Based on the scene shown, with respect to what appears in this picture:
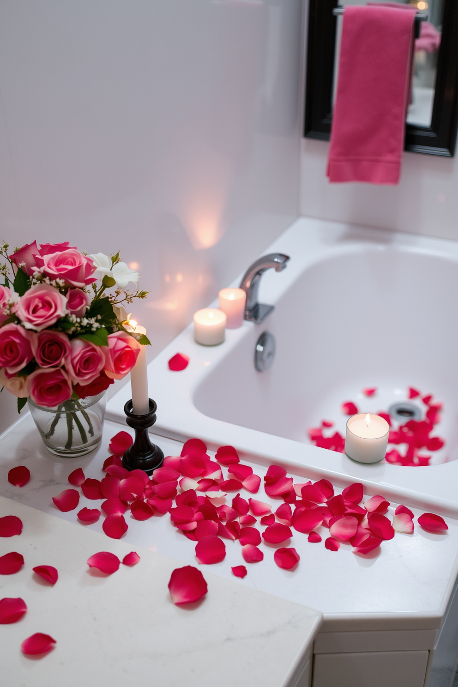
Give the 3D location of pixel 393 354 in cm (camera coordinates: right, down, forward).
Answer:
(51, 3, 205)

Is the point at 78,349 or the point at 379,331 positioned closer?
the point at 78,349

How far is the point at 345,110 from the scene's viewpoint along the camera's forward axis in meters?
1.82

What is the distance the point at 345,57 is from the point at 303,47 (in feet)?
0.61

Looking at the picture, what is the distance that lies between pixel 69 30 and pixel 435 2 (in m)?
1.10

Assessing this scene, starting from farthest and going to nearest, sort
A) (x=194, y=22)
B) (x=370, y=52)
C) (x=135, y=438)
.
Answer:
(x=370, y=52) > (x=194, y=22) > (x=135, y=438)

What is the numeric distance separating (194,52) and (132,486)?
2.95ft

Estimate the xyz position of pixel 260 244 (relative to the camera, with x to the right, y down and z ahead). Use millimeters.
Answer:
(90, -285, 1898)

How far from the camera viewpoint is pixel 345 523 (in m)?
0.99

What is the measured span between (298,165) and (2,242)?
1.25m

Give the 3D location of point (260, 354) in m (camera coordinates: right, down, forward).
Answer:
(0.08, 0.03, 1.65)

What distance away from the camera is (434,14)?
1.72m

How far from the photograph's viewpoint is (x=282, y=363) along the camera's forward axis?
1810mm

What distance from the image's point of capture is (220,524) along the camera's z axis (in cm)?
99

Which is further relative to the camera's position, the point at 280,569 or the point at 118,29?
the point at 118,29

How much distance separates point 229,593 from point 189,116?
3.23ft

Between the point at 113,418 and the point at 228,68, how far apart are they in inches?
33.4

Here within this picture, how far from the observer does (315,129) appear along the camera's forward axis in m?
1.99

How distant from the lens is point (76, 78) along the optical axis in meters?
1.08

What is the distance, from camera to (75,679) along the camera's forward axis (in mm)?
747

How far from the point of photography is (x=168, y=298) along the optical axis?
1.48 meters

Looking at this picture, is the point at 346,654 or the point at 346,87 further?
the point at 346,87

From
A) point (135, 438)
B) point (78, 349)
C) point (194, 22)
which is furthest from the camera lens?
point (194, 22)
